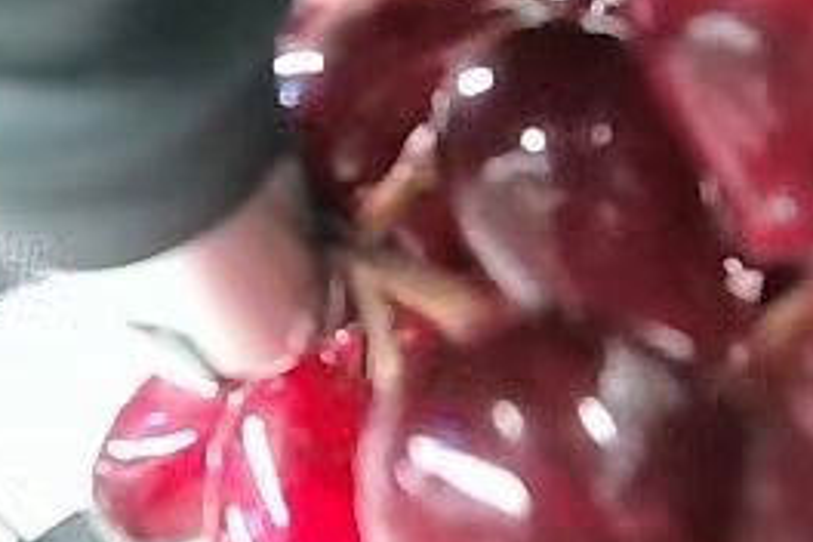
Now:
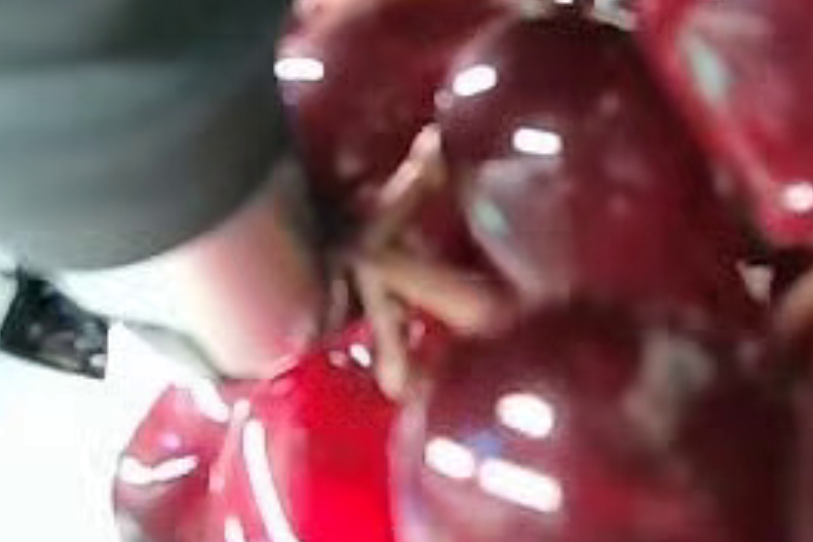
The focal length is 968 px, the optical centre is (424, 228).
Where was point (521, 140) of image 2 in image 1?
moved
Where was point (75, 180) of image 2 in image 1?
on the gripper
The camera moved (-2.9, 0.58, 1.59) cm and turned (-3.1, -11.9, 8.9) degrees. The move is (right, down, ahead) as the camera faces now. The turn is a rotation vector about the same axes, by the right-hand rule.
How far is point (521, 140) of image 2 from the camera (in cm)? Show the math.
Same point in image 1: it moved, so can't triangulate
Estimated depth ≈ 8.3 cm
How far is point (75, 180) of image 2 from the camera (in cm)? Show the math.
Same point in image 1: it moves with the camera, so can't triangulate
Estimated depth ≈ 6.9 cm
